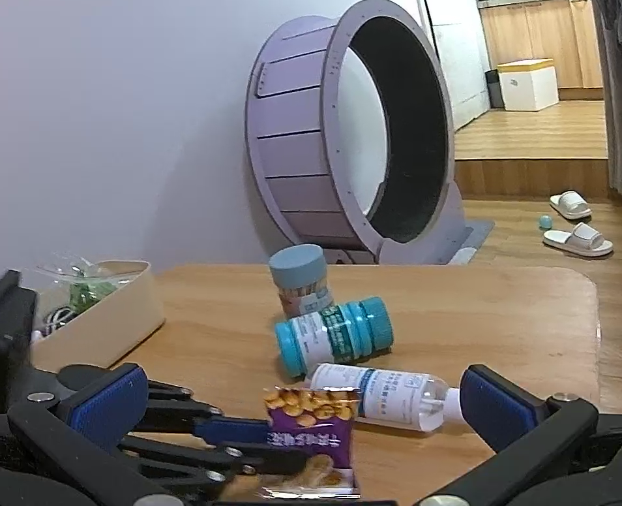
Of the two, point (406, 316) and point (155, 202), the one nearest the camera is point (406, 316).
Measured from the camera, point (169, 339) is 0.51 metres away.
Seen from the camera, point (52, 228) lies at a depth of 1.01 metres.
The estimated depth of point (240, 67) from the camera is 1.42 metres.
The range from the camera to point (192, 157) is 1.32 metres.
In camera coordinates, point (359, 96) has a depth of 1.80 metres.
